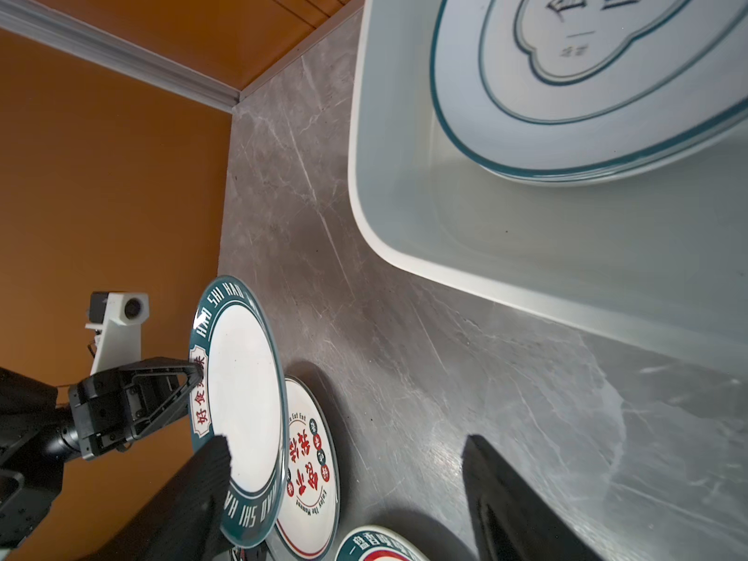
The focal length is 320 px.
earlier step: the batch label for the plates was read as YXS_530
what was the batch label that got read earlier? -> YXS_530
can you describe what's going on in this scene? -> a robot gripper is holding a round plate with a teal rim and lettering over a grey marbled surface. more decorated plates are lying nearby, and a white bin on the right has a plate inside it. there are orange panels in the background.
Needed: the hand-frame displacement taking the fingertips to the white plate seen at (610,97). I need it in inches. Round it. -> right by 6, then up by 4, then forward by 5
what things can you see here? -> a white bin, several decorated plates, black gripper parts, a grey marbled surface and orange panels.
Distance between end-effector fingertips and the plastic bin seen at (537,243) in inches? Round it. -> 7
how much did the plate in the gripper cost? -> can't tell from the photo
